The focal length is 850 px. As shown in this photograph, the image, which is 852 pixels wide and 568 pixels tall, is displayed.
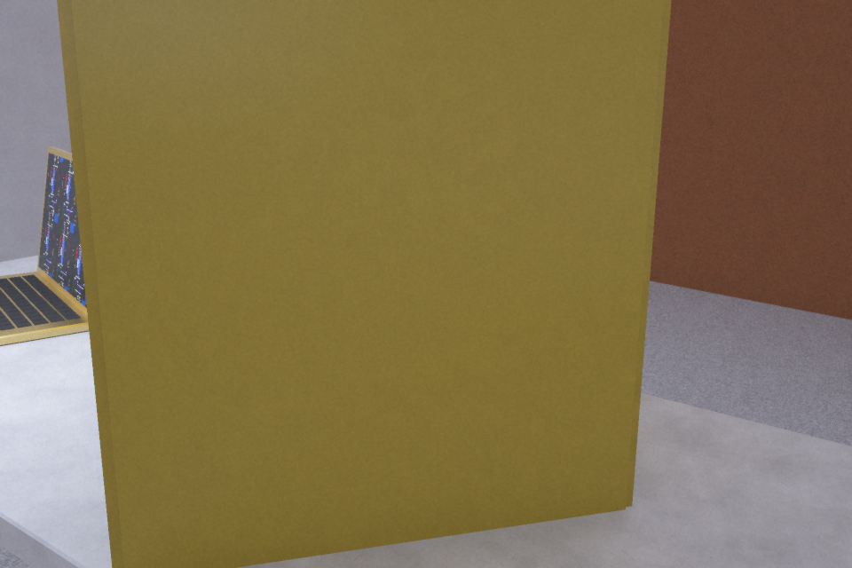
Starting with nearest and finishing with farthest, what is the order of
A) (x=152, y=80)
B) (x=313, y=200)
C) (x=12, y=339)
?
(x=152, y=80) → (x=313, y=200) → (x=12, y=339)

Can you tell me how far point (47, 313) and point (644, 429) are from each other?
0.75 meters

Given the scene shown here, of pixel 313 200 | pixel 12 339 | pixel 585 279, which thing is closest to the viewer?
pixel 313 200

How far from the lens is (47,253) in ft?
4.11

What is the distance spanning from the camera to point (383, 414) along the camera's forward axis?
57.2 cm

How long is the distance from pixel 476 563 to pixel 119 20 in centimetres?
40.5

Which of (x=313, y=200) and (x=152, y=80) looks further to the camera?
(x=313, y=200)

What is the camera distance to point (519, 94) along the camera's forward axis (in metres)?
0.54

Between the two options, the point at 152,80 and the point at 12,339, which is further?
the point at 12,339

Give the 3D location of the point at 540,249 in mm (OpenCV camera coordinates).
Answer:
(77, -23, 574)

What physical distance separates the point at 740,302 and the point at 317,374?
3924 millimetres

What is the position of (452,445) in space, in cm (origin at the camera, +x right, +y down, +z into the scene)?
(1.8, 11.2, 59.3)

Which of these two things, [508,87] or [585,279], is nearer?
[508,87]

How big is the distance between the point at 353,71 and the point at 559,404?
0.27 metres

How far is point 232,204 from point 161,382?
0.12 metres

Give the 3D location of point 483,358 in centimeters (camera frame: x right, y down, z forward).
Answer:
(3.9, 5.1, 58.3)

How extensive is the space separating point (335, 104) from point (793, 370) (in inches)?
122.33

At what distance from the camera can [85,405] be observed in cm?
83.4

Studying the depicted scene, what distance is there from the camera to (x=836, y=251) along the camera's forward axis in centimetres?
385.7

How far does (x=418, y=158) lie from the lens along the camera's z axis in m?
0.54

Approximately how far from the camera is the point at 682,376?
3155mm

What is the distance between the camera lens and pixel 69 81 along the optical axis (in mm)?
473

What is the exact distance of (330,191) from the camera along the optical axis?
0.53m
